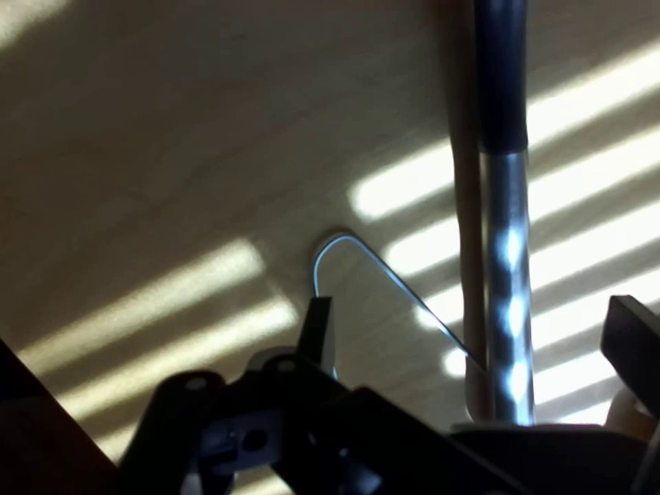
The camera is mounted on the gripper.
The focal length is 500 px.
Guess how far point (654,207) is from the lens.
about 20.5 cm

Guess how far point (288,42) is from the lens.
about 19.6 cm

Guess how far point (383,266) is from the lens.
about 22.5 cm

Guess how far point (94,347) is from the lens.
about 25.5 cm

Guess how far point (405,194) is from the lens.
about 21.3 cm

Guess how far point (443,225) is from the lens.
about 21.6 cm

